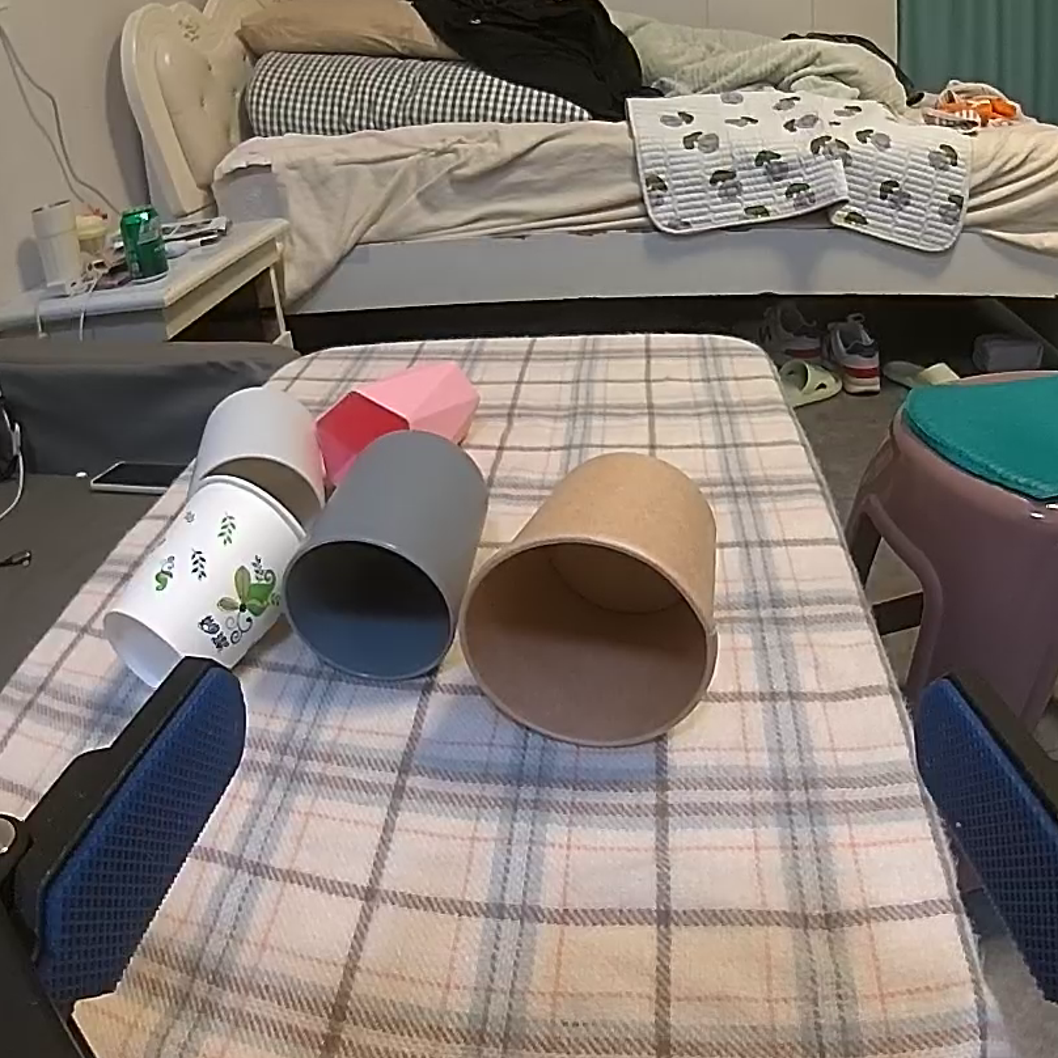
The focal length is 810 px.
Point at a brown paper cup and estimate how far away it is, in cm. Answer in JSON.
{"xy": [587, 627], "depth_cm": 32.5}
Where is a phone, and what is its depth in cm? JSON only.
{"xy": [136, 473], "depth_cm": 87.6}
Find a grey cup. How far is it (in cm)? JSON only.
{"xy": [376, 585], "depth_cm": 34.8}
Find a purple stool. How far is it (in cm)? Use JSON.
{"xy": [1016, 580], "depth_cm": 49.1}
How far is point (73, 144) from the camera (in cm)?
125.3
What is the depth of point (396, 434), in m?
0.365
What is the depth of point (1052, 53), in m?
2.580
